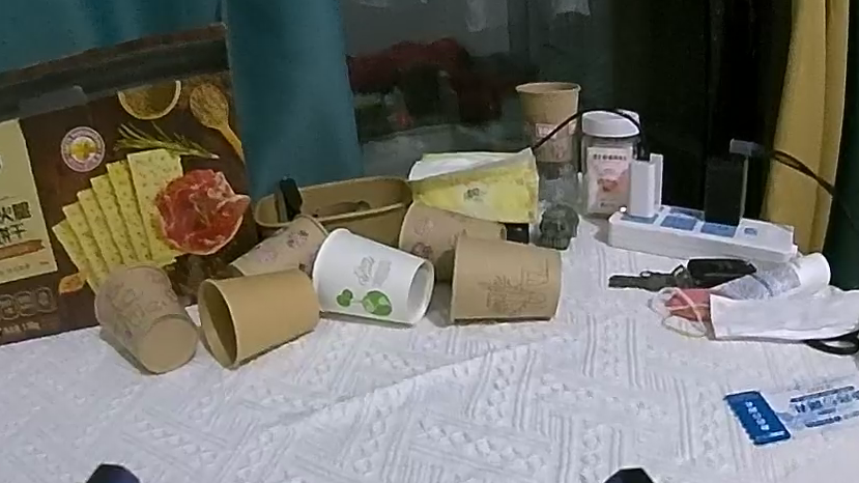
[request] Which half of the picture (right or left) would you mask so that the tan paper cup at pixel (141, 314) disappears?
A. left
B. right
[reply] A
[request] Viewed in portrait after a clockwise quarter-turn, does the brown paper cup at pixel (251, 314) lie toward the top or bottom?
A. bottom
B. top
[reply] B
